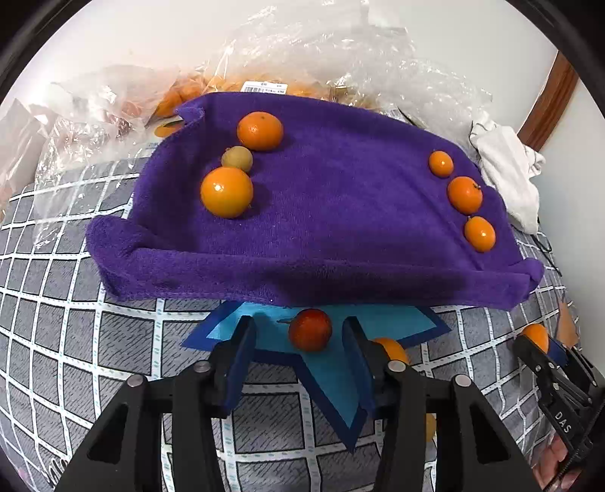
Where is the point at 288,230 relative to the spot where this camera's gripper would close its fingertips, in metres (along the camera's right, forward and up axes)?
(-0.006, 0.023, 0.056)

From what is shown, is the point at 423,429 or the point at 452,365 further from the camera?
the point at 452,365

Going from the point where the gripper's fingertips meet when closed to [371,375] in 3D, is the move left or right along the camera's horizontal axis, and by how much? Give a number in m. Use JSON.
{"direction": "right", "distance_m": 0.025}

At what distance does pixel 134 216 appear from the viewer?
0.326ft

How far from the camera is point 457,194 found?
7.65 inches

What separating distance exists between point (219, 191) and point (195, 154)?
6.0cm

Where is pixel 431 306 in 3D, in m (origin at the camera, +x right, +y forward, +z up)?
(0.096, 0.147, -0.032)

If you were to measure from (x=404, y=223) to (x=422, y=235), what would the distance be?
1.9cm

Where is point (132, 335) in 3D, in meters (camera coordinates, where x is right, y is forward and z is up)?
(-0.096, 0.105, -0.042)

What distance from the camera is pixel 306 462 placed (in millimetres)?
89

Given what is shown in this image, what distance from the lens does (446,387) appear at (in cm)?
6.3

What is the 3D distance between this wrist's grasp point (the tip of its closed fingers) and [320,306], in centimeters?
1.6

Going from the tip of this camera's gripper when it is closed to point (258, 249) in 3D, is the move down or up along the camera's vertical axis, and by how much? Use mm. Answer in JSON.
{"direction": "up", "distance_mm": 43}

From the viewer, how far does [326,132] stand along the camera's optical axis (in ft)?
0.730

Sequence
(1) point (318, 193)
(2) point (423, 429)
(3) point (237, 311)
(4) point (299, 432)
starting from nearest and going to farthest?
(2) point (423, 429) < (4) point (299, 432) < (3) point (237, 311) < (1) point (318, 193)

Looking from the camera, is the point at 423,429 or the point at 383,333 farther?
the point at 383,333

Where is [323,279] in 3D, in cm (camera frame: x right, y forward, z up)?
(1.2, 11.1, -0.8)

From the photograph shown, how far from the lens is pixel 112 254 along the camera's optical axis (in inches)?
3.41

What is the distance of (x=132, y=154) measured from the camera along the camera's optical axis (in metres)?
0.167

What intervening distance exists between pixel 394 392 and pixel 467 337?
0.421 ft

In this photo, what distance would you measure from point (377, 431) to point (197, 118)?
0.253 m

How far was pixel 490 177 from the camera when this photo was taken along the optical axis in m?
0.245

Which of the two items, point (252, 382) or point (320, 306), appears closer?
point (252, 382)

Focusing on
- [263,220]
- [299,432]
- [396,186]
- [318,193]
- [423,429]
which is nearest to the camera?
[423,429]

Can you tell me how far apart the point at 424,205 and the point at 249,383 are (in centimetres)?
20.9

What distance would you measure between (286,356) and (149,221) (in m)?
0.105

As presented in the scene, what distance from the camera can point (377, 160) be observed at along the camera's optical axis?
8.60 inches
